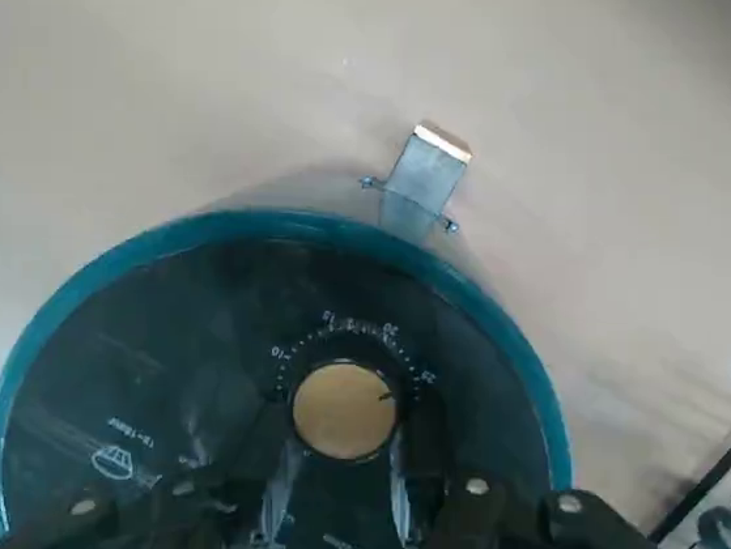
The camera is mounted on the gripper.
The short black handle at pixel <425, 178> has a depth from the camera of 277 mm.
From where the picture was taken, the knob at pixel <344, 409> is about 150 mm away.
In this image, the depth of the spot at pixel <334, 392> is roughly 149 mm.
